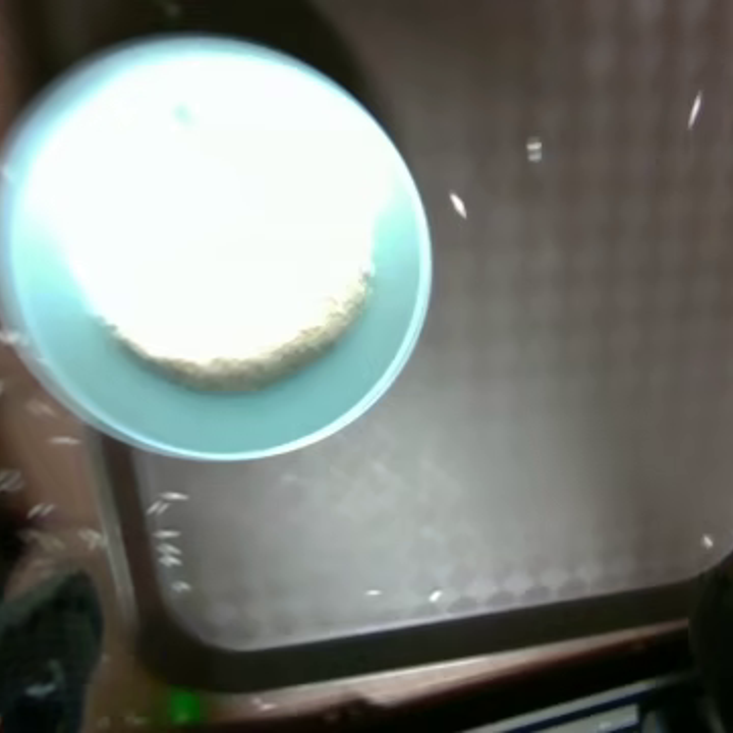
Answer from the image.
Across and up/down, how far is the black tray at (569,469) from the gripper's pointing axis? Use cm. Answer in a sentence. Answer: Aligning the claw with the black tray at (569,469) in the gripper's frame takes 7.4 cm right and 9.4 cm down.
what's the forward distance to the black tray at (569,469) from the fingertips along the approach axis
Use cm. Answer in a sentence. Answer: Projected onto the approach axis, the distance from the fingertips to the black tray at (569,469) comes to 16.8 cm.
